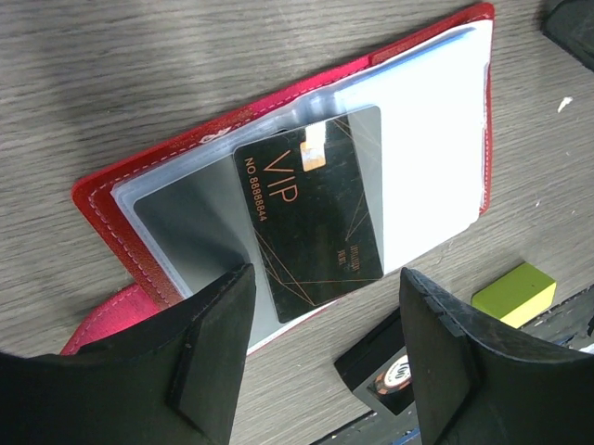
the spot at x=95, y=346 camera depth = 7.8cm
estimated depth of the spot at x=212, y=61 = 11.9cm
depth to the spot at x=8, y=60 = 10.0cm
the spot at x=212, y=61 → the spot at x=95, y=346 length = 8.2cm
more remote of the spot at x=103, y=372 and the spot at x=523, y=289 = the spot at x=523, y=289
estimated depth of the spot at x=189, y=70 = 11.8cm
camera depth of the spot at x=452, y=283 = 23.6cm
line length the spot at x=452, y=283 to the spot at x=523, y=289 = 5.4cm
